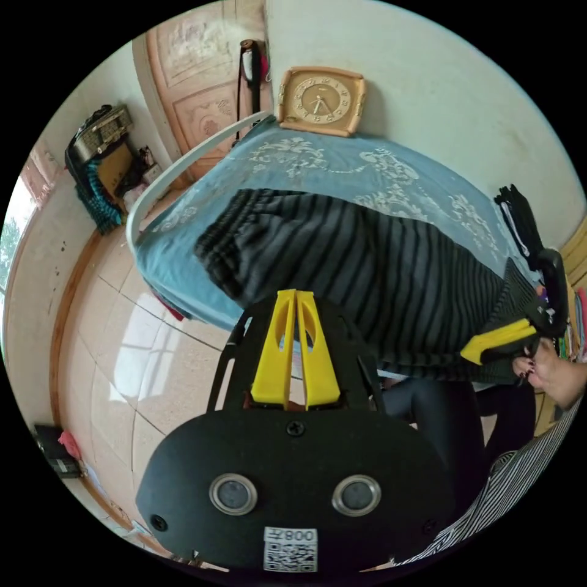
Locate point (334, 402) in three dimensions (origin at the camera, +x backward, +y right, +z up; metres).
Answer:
(-0.061, 0.016, -0.042)

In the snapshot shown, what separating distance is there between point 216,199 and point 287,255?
0.328 meters

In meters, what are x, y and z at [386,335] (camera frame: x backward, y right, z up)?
(-0.228, 0.131, -0.053)

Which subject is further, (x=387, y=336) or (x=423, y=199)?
(x=423, y=199)

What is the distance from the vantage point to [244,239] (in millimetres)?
260

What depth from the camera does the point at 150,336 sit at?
0.819m

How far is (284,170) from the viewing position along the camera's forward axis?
44.9 centimetres

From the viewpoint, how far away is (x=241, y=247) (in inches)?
10.10

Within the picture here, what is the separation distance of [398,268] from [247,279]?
247mm

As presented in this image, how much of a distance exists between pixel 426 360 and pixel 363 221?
0.847 ft

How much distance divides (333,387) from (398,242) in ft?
0.985

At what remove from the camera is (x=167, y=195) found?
132.2 centimetres

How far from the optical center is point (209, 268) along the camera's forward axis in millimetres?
252

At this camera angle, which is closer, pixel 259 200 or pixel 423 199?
pixel 259 200

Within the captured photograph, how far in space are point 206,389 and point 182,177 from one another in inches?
73.04

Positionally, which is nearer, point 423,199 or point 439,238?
point 439,238

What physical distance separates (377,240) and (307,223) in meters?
0.126

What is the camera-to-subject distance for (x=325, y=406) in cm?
6.1

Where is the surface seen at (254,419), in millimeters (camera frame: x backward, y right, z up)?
(-49, -14, -41)

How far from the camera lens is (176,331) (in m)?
0.836

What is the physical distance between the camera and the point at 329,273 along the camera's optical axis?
24.4 centimetres
